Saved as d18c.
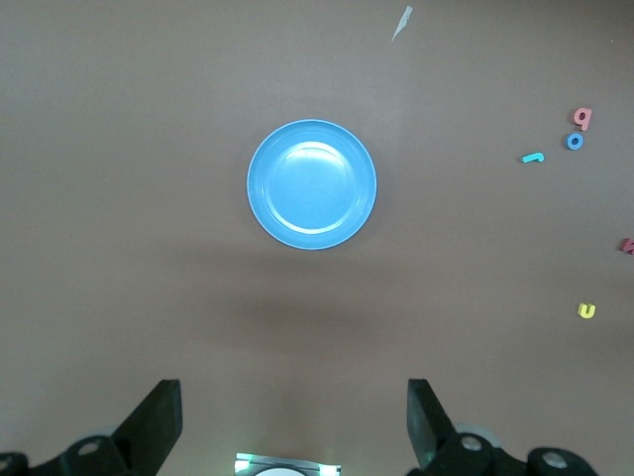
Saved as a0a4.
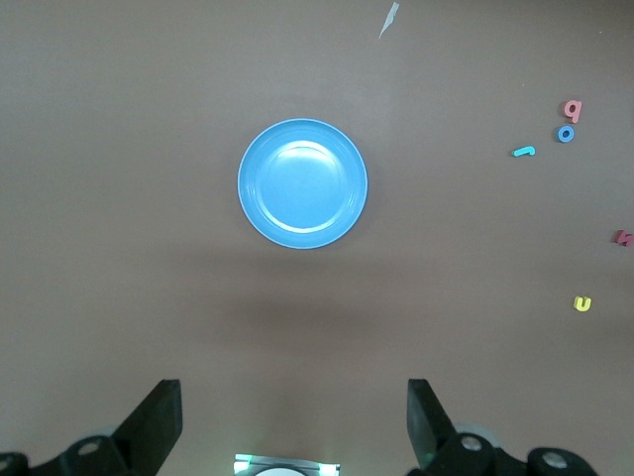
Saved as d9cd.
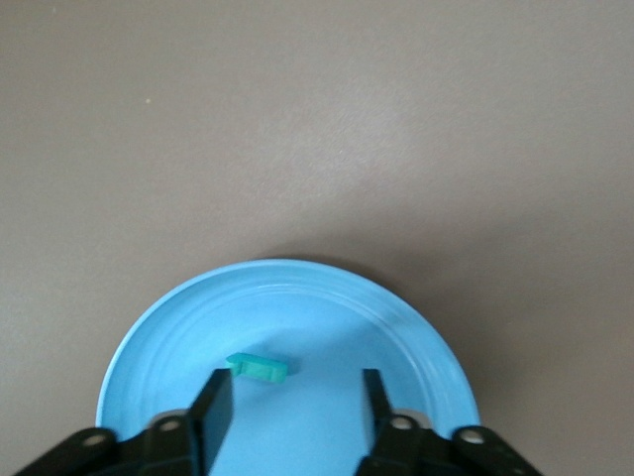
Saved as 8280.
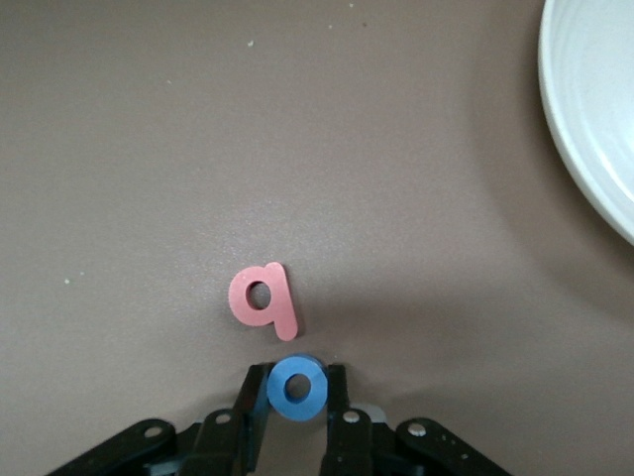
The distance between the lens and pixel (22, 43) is 0.182 m.
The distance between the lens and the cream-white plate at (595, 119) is 0.168 m.
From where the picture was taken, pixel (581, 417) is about 0.158 m away.
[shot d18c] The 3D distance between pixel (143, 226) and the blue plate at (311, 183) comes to 0.282 m.
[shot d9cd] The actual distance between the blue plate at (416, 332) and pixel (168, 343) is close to 0.131 m.
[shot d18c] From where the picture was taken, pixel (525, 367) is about 0.678 m away.
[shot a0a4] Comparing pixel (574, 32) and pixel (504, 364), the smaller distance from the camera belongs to pixel (574, 32).
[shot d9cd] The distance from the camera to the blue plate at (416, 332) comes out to 0.186 m.
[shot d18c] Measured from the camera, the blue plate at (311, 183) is 0.602 m away.
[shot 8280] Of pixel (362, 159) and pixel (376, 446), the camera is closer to pixel (376, 446).
